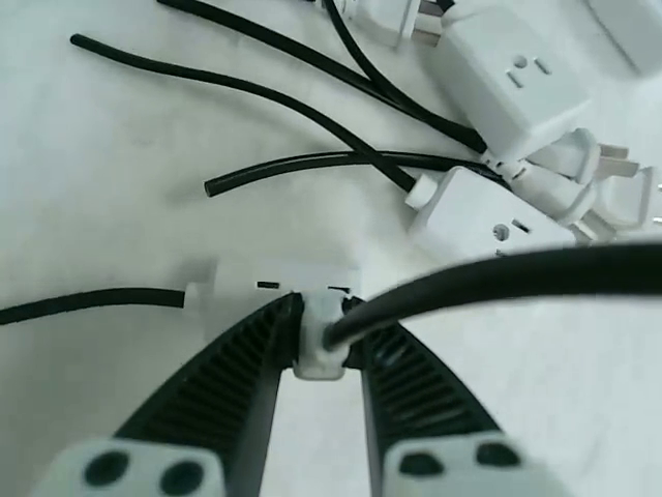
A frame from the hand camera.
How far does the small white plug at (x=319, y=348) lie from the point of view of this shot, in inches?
4.6 inches.
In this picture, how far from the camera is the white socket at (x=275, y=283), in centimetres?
14.5 centimetres.
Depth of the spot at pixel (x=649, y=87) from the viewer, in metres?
0.190 metres.
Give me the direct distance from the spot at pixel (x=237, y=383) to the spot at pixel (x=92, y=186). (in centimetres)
9.5 centimetres.
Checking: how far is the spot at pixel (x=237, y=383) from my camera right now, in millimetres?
96 millimetres.
